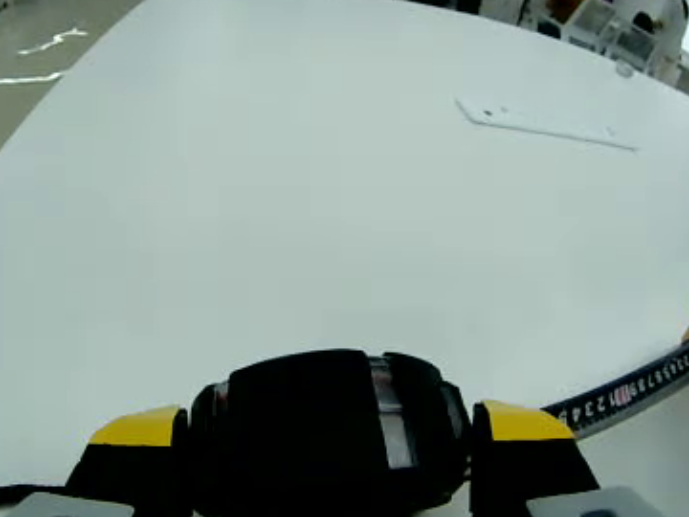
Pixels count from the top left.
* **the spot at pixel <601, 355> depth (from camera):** 8.5 inches.
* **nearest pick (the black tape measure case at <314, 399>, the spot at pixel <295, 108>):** The black tape measure case at <314, 399>.
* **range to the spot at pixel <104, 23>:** 98.4 inches.
